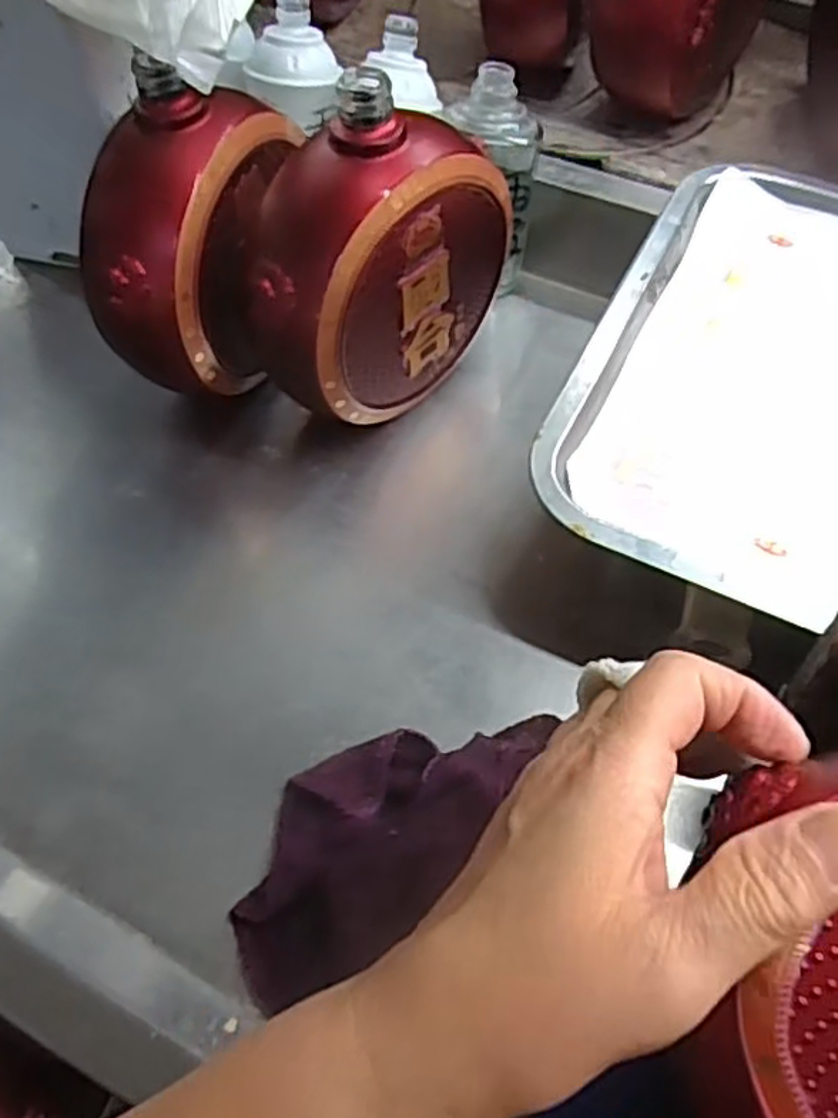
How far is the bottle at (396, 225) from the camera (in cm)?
39.5
